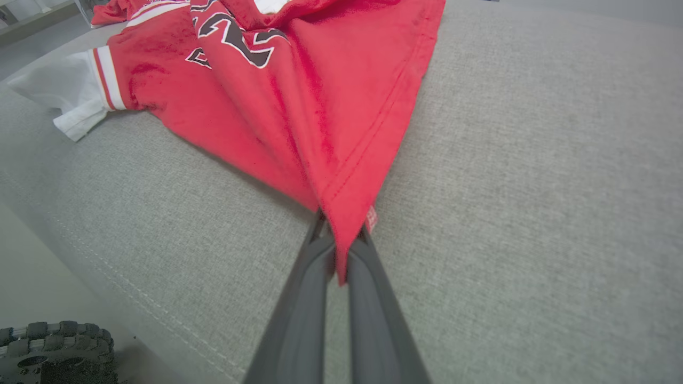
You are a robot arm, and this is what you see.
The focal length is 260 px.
Work out how far the spot at pixel (225, 209) is from the camera's viewpoint. In centimetres, please. Leave out the unit. 16
Camera-to-garment at (299, 95) range? In centimetres, please. Leave out the unit. 17
Which is further into the scene, the spot at pixel (402, 265) or the spot at pixel (138, 55)? spot at pixel (138, 55)
How far away does the spot at pixel (437, 339) sit from the point where this was shot? In centimetres, please. Leave out the unit. 11
How far does the spot at pixel (304, 123) lie from the point of view of this shot? In centimetres, please. Leave out the unit. 16
what depth is the spot at pixel (600, 213) at
In centimetres, please. Leave out the unit. 13
For this image, determine the depth of the spot at pixel (388, 113). In centimetres, please. Leave out the unit. 17
